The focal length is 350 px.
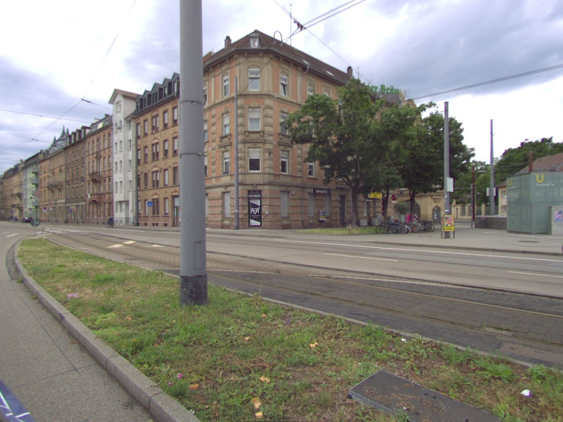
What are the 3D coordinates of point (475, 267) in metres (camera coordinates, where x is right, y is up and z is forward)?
(5.43, -1.54, 9.98)

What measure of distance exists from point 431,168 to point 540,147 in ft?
211

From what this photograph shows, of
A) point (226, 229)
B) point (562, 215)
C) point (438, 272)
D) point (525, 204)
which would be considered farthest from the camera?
point (226, 229)

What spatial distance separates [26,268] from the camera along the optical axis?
9255mm

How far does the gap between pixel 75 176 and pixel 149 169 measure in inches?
1241

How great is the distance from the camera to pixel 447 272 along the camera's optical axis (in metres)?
8.93

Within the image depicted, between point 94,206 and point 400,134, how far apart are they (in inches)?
2042

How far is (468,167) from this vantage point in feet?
121

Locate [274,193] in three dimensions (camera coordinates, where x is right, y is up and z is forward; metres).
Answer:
(-0.61, 1.48, 31.29)

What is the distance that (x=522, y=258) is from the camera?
1208cm

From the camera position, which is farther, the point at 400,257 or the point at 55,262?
the point at 400,257

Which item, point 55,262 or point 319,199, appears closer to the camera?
point 55,262

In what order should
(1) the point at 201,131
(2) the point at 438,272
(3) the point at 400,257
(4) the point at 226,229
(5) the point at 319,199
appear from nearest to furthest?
1. (1) the point at 201,131
2. (2) the point at 438,272
3. (3) the point at 400,257
4. (4) the point at 226,229
5. (5) the point at 319,199

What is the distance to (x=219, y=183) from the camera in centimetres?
3290

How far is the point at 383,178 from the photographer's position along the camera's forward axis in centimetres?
3104

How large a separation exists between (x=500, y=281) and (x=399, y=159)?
3115cm

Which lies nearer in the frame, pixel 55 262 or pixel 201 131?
pixel 201 131

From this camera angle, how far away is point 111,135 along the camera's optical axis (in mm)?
52806

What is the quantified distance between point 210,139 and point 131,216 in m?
20.7

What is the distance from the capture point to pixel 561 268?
969 cm

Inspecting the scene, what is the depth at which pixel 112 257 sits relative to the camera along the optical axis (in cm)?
1251

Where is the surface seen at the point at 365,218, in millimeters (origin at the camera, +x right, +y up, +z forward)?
(10009, -881, 42352)

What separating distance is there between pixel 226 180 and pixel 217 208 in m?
2.84
